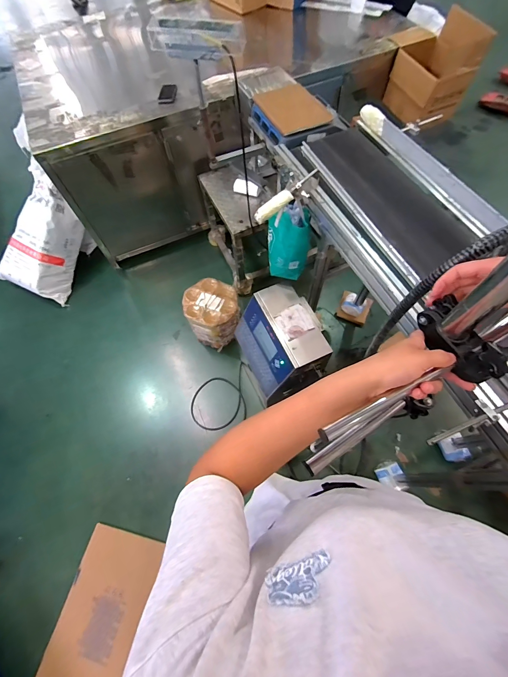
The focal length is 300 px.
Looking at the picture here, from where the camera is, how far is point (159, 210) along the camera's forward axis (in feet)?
6.097

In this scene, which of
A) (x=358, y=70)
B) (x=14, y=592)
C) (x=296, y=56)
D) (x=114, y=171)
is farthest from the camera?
(x=296, y=56)

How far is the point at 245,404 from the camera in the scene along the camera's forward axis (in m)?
1.558

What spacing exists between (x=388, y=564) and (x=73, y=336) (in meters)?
2.064

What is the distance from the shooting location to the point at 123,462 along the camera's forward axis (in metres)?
1.492

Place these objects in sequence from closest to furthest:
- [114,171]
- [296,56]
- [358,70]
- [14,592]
[14,592], [114,171], [358,70], [296,56]

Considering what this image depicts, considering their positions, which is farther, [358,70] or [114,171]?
[358,70]

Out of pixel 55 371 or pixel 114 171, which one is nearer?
pixel 114 171

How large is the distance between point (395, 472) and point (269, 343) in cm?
81.4

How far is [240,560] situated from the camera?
25.8 centimetres

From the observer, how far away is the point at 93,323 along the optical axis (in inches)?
75.55

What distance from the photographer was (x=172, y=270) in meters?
2.098

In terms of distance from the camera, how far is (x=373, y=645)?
0.598 ft

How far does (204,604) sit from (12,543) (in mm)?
1623

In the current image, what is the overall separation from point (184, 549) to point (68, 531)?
4.890ft

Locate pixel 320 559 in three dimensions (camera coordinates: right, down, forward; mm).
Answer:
(54, 180, 241)

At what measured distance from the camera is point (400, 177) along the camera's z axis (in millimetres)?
1028

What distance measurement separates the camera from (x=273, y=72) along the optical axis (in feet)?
4.771

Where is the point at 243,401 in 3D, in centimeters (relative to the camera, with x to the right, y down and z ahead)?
(-5.7, 33.6, 157.3)

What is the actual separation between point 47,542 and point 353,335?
5.901 feet

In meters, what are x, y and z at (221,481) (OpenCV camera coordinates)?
(-0.038, 0.165, 0.343)

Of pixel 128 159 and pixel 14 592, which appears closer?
pixel 14 592

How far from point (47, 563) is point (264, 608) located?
1591 mm
